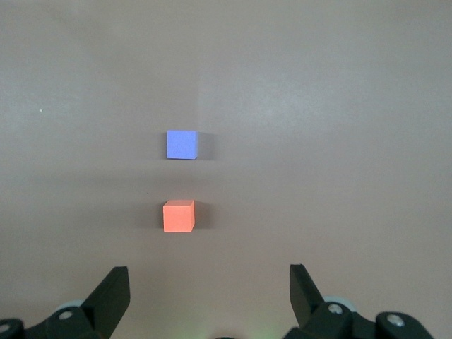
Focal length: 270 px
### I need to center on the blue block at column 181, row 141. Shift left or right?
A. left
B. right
A

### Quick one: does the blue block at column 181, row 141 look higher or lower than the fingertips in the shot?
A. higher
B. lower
A

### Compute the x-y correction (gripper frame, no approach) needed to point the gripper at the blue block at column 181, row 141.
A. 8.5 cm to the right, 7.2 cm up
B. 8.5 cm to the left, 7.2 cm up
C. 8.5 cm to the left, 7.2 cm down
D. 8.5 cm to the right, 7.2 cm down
B

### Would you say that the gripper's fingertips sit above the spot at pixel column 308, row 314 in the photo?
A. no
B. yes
B

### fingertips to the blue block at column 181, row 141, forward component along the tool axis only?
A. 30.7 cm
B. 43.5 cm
B

